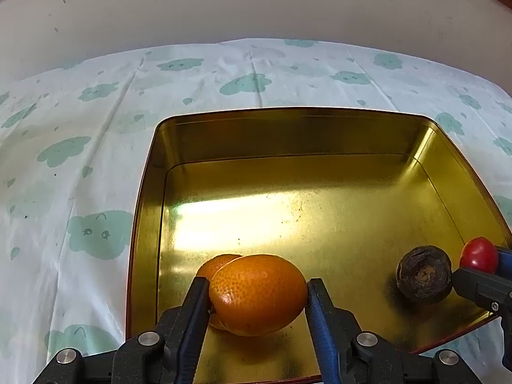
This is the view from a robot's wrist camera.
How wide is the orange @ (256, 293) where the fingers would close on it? around 1.5 inches
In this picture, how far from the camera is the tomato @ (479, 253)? around 5.1 inches
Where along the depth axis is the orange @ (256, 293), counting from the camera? around 4.0 inches
